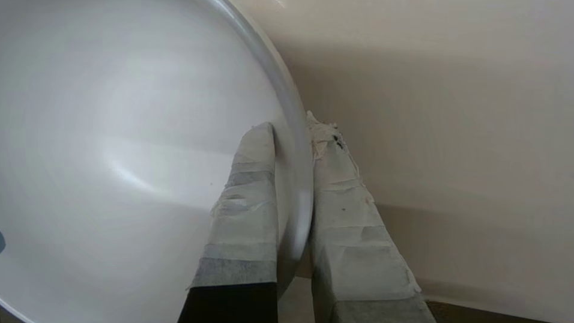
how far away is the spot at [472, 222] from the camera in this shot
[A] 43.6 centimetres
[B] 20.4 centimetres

B

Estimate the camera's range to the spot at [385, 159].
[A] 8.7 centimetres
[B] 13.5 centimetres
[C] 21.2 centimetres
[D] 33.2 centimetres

C

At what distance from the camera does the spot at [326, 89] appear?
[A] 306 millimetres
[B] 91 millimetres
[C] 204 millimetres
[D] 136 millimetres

C

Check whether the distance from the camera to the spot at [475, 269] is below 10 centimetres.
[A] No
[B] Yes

A

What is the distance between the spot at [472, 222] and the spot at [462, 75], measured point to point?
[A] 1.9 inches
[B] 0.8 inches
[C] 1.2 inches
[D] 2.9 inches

D

